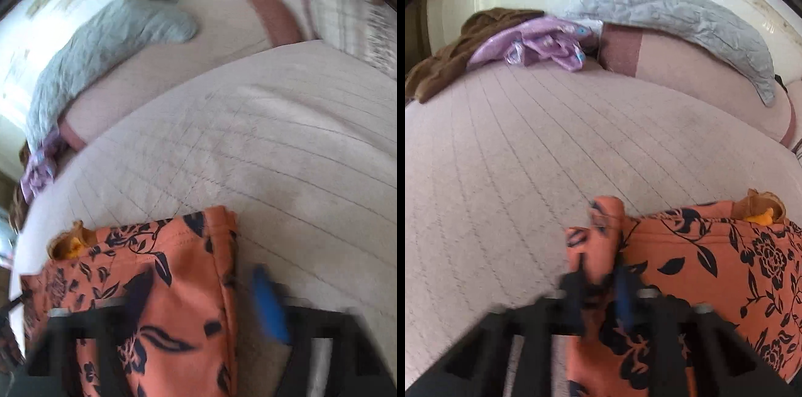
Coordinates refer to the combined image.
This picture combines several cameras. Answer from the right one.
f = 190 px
Please give distance of the bed @ (507, 183) from the point at (646, 244).
Options: 4.7 in | 2.2 in
4.7 in
Estimate how far from the lens the point at (637, 71) is.
Options: 7.1 in | 29.4 in | 14.4 in | 59.9 in
14.4 in
please estimate depth for the point at (646, 244)
Options: 4.9 in | 2.7 in
4.9 in
Depth-wise, which is further back, the bed @ (507, 183) or the point at (676, 195)?
Options: the point at (676, 195) | the bed @ (507, 183)
the point at (676, 195)
In this picture, how far from the camera is the point at (496, 259)?
Options: 3.0 in | 4.3 in
4.3 in
Which one is more in the foreground, the point at (539, 185) or the point at (735, 127)?
Options: the point at (539, 185) | the point at (735, 127)
the point at (539, 185)
Estimate, in the real 3D scene, the distance from the point at (747, 178) to the point at (496, 259).
Options: 12.3 in | 7.5 in
12.3 in
What's the spatial distance between the point at (637, 71) and the point at (735, 127)?
Options: 9.9 in | 21.8 in
9.9 in
